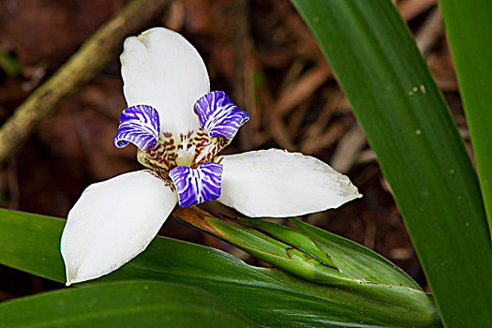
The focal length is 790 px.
Q: Give me the width of the purple striped petal @ (219, 115), please.
A: About 1.3 cm
Q: Before I do anything, I need to know how wide the white petal @ (282, 185) is.
A: About 1.7 cm
Q: Grasp planning: width of the flower center?
A: About 2.9 cm
